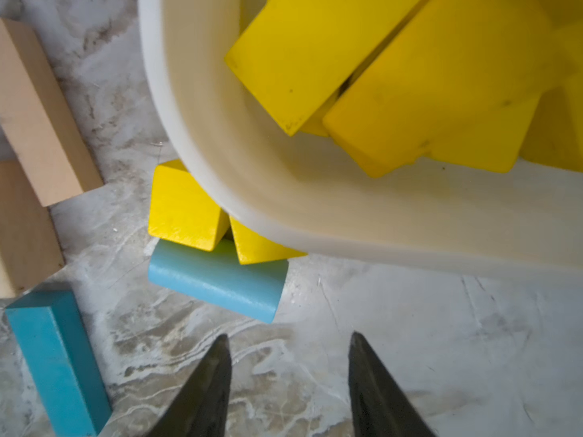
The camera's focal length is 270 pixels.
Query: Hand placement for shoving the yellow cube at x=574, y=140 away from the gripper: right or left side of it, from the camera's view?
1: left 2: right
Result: 1
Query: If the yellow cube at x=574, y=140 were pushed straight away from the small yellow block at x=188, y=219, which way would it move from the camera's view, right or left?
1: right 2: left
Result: 1
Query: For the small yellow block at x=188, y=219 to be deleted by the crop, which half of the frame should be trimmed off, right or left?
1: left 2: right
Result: 1
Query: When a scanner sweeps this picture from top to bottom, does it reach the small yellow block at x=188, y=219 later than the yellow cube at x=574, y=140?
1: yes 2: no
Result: 1
